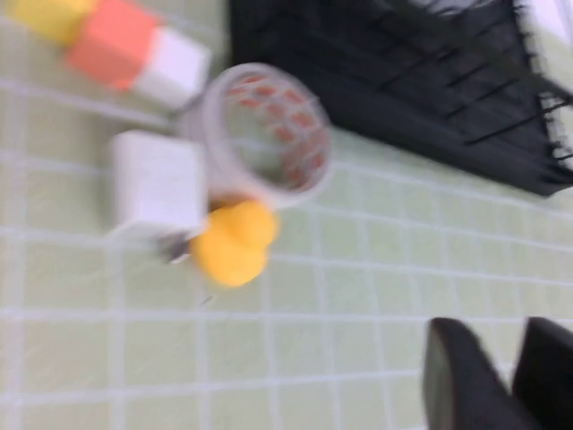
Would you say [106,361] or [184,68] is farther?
[184,68]

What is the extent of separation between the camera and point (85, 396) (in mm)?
265

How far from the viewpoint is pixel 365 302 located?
0.399 meters

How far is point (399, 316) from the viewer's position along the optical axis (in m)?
0.417

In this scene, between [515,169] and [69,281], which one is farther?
[515,169]

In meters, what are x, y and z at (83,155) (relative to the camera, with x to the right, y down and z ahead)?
(-0.109, -0.039, 0.299)

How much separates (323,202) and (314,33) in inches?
5.07

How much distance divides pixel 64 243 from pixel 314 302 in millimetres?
166

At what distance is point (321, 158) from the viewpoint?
14.47 inches

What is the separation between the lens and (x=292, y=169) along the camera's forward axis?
38.2 cm

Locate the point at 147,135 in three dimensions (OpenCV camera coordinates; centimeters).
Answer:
(-7.4, -5.0, 29.5)

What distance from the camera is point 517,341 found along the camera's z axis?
506 mm

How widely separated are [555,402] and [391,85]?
1.319 ft

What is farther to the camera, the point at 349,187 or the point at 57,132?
the point at 349,187

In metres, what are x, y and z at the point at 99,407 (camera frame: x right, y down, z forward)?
(-0.090, 0.088, 0.268)

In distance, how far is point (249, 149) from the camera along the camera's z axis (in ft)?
1.224

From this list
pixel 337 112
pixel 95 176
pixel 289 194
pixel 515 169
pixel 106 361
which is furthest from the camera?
pixel 515 169

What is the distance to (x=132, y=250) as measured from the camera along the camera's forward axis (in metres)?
0.300

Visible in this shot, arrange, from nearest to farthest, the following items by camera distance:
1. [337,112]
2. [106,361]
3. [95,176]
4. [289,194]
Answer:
[106,361] → [95,176] → [289,194] → [337,112]

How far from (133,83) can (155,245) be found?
9.7cm

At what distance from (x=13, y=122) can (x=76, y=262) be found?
7.9cm

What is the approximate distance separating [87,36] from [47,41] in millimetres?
34

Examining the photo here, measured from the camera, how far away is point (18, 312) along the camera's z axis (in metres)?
0.257
